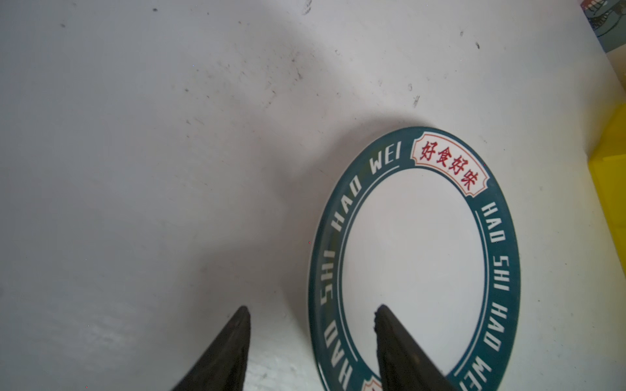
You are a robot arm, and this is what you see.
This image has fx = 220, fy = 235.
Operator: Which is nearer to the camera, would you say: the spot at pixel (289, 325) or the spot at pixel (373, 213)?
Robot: the spot at pixel (289, 325)
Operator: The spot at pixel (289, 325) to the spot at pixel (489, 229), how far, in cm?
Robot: ~16.6 cm
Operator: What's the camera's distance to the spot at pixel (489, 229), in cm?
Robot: ~17.2 cm
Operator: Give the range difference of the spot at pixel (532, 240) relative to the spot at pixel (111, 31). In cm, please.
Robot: ~12.2 cm
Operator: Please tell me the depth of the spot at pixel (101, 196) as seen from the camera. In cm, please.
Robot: ~8.6 cm
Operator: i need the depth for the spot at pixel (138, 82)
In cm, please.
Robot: ~9.5 cm
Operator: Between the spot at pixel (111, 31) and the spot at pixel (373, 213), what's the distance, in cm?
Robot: ~15.4 cm
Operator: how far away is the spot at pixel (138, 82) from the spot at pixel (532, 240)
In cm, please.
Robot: ~32.9 cm
